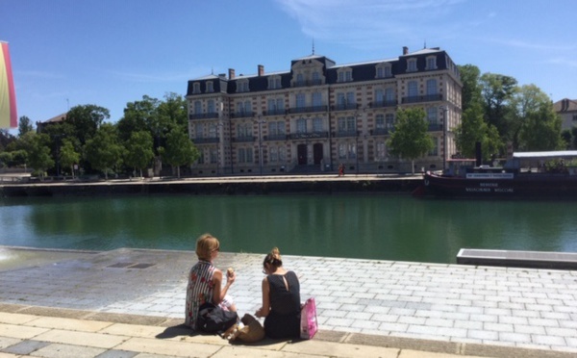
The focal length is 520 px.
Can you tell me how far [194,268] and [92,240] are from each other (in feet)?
59.3

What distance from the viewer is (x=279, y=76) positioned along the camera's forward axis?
192ft

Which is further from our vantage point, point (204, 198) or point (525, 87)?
point (525, 87)

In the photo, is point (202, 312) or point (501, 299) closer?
point (202, 312)

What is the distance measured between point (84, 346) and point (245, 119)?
183 ft

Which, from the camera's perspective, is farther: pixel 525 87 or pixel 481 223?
pixel 525 87

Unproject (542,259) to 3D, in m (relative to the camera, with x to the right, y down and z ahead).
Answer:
(4.88, 1.54, 9.95)

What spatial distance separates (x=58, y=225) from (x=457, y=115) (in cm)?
4269

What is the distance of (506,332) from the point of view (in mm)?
6238

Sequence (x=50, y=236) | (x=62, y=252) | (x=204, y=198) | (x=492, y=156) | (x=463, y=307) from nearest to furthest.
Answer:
(x=463, y=307), (x=62, y=252), (x=50, y=236), (x=204, y=198), (x=492, y=156)

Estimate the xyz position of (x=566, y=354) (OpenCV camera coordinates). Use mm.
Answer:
(2658, 1675, 4949)

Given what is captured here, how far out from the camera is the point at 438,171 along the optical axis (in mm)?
48469

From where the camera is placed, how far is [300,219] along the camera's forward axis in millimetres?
27953

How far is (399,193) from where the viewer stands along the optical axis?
128 feet

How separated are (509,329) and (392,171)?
45973 mm

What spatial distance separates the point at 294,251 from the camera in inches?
697

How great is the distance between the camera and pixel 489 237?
20547 mm

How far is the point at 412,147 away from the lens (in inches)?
1800

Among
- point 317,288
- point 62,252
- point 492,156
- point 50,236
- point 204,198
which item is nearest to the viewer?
point 317,288

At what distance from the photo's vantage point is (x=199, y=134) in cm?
6181

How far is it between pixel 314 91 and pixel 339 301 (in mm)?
49868

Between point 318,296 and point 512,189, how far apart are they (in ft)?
104

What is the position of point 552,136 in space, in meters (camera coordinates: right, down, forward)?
(27.02, -4.38, 53.06)
